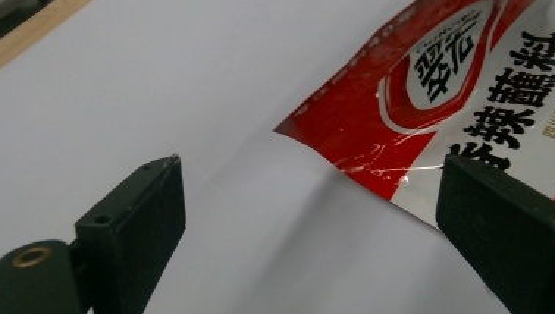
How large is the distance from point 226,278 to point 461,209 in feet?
0.390

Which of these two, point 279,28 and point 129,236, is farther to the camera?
point 279,28

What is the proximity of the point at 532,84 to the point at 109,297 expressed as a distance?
224mm

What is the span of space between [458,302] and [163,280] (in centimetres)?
14.4

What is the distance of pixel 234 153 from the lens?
0.653 feet

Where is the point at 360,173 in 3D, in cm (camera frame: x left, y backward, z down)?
(-4.6, -17.7, 0.9)

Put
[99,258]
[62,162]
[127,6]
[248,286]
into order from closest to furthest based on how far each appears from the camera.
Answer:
[99,258]
[248,286]
[62,162]
[127,6]

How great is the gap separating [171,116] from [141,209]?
16.0 cm

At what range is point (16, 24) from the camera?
1.382 metres

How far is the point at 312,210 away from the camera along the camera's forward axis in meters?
0.174

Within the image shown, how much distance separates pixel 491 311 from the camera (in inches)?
5.48

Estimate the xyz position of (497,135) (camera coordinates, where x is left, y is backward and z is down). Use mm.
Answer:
(-116, -168, -11)

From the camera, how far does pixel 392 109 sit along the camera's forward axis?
179 millimetres

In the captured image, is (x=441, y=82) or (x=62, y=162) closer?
(x=441, y=82)

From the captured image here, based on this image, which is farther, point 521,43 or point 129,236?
point 521,43

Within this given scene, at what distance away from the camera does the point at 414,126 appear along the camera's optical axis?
18.0 centimetres

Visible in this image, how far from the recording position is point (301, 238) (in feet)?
0.550

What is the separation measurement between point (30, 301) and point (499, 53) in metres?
0.237

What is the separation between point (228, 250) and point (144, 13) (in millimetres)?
230

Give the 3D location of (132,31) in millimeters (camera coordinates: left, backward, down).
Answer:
(125, -273, -109)

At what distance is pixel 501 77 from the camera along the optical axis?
0.185m

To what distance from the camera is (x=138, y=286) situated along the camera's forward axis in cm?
7.2

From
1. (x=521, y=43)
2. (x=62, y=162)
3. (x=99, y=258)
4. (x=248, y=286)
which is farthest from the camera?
(x=62, y=162)
